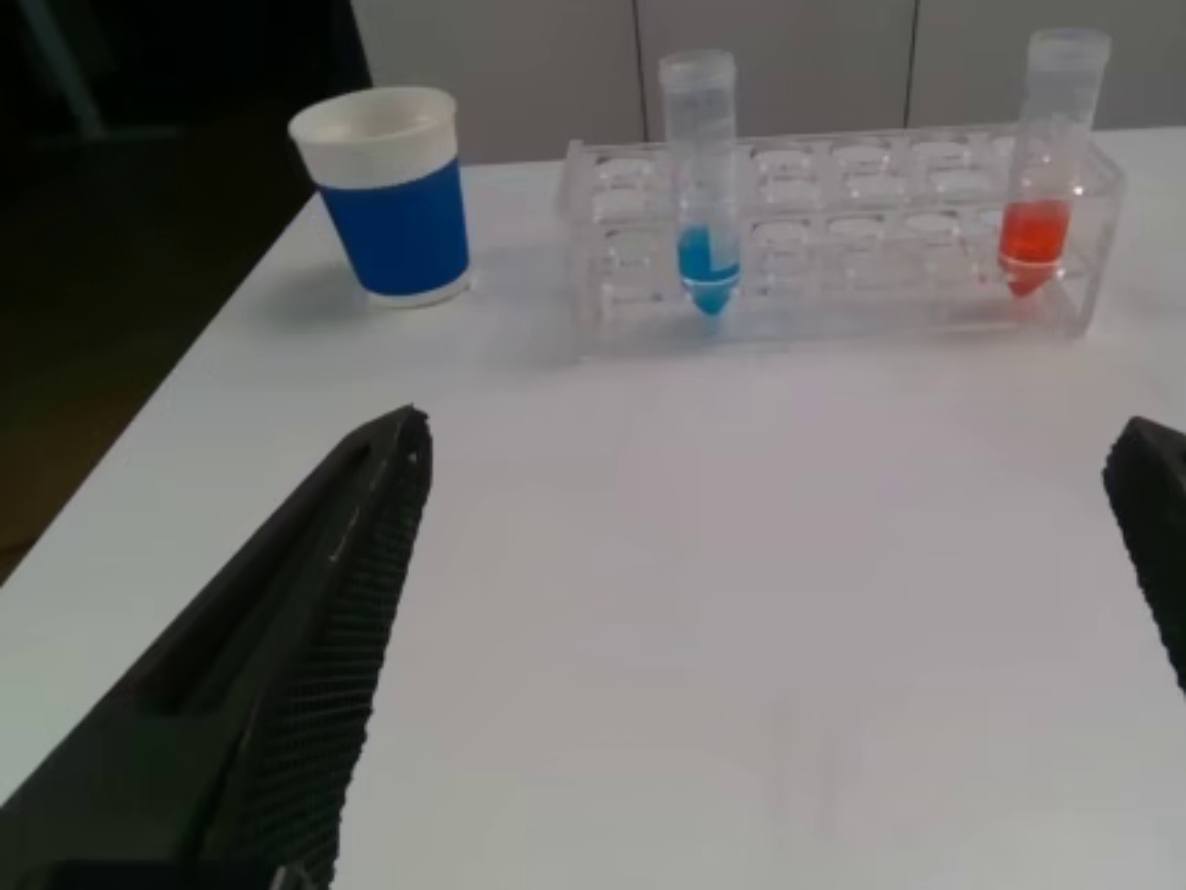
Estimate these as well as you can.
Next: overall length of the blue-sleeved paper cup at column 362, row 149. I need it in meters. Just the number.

0.108

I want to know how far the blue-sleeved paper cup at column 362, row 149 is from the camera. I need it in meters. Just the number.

0.397

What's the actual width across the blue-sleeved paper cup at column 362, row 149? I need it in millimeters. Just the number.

62

